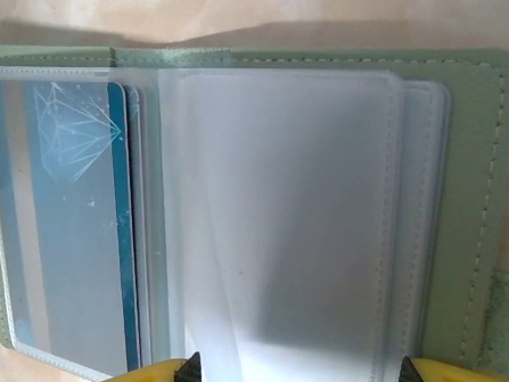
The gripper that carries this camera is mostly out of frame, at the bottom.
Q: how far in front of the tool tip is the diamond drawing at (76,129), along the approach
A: 0.048 m.
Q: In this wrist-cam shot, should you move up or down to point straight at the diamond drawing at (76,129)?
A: Up.
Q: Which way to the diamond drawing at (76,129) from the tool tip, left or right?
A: Left.
